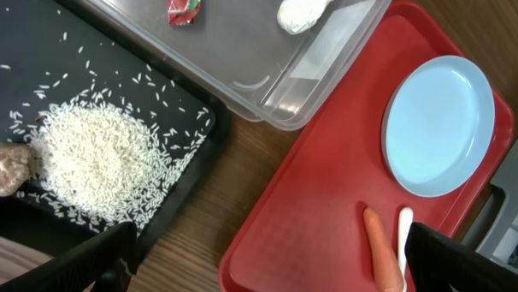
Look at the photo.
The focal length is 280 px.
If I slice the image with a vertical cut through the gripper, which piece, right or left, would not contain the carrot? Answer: left
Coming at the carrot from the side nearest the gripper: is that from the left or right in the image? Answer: left
